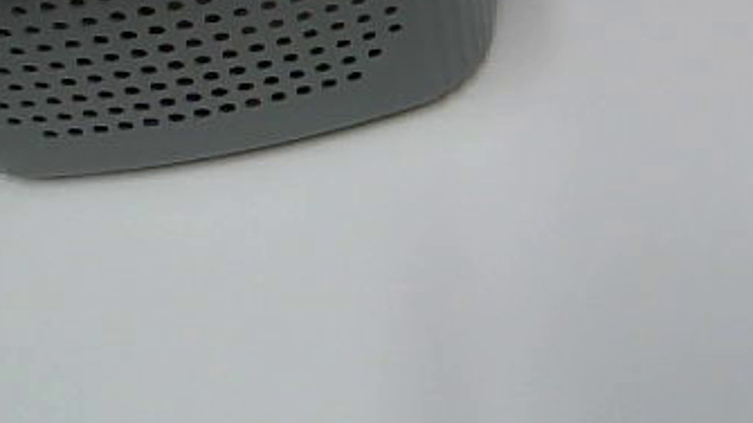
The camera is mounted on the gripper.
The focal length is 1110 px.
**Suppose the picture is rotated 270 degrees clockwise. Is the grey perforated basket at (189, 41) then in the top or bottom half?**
bottom

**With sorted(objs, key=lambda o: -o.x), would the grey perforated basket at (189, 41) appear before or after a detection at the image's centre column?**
after

